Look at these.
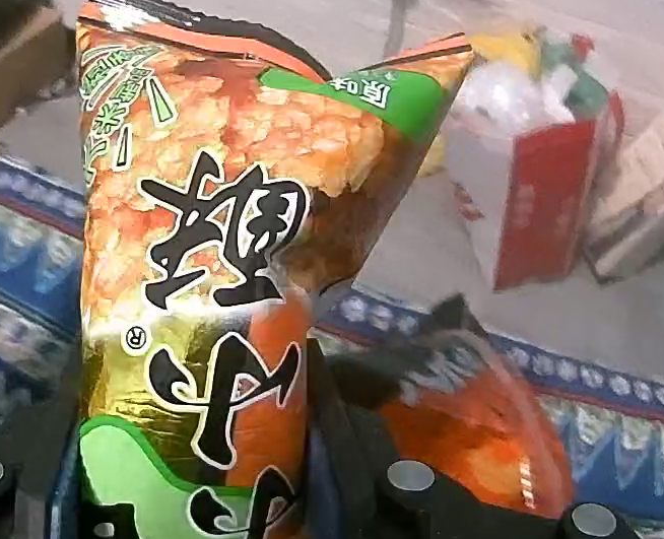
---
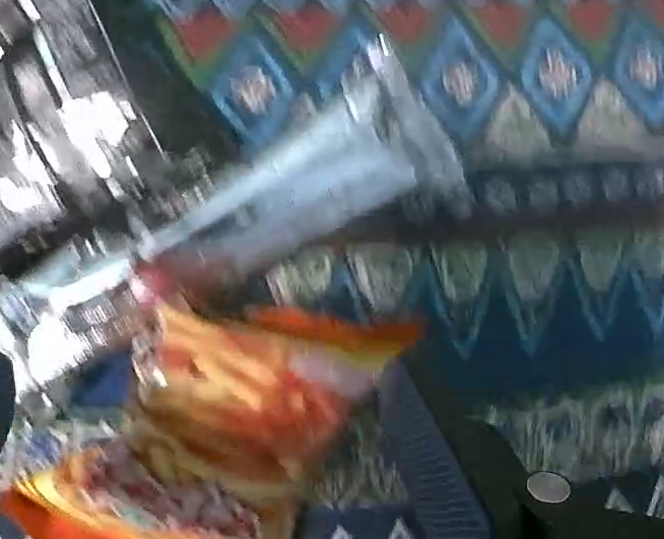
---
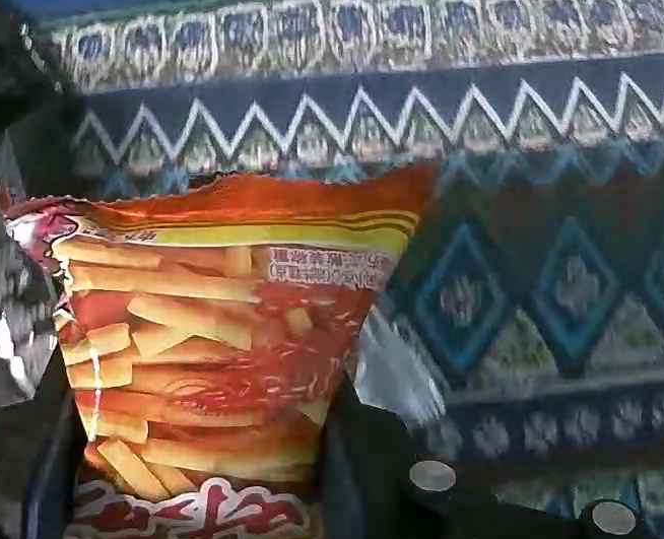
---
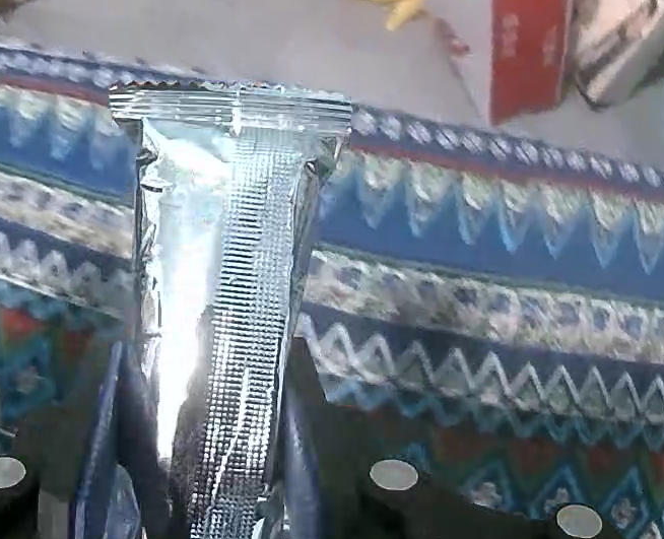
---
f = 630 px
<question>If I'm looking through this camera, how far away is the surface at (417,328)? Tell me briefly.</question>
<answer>The surface at (417,328) lies at roughly 0.289m from the camera.</answer>
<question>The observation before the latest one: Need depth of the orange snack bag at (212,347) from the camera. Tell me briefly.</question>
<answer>The orange snack bag at (212,347) sits 0.091m from the camera.</answer>
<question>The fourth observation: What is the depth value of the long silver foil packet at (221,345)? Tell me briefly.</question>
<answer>The long silver foil packet at (221,345) sits 0.105m from the camera.</answer>
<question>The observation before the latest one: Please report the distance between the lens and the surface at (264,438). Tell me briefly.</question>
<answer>The estimated depth of the surface at (264,438) from the camera is 0.092m.</answer>
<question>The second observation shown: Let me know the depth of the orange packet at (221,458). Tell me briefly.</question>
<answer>The orange packet at (221,458) has a depth from the camera of 0.139m.</answer>
